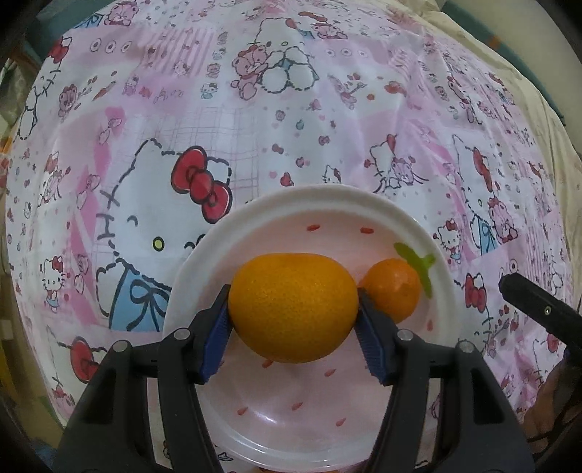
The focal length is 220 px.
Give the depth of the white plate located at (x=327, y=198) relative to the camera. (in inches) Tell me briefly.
Somewhere near 5.4 in.

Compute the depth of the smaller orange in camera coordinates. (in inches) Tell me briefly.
4.8 in from the camera.

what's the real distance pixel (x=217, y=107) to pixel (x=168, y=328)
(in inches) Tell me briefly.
About 6.5 in, straight-line.

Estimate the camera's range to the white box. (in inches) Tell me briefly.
I don't see the white box anywhere in the frame.

